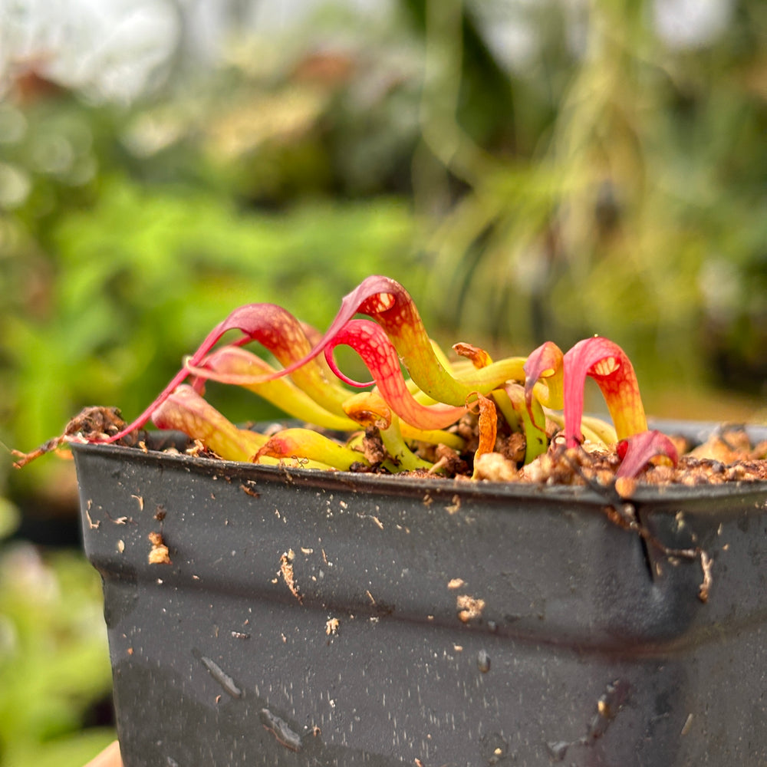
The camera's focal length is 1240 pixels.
Q1. What is the maximum extent of the darlingtonia californica plant located at (x=399, y=400)?
[A] 0.177 metres
[B] 0.095 metres
A1. [B] 0.095 metres

Q2. Estimate the camera's range to the brown soil debris on pot located at (x=290, y=574).
[A] 0.168 metres
[B] 0.365 metres
[C] 0.796 metres
[D] 0.077 metres
A2. [A] 0.168 metres

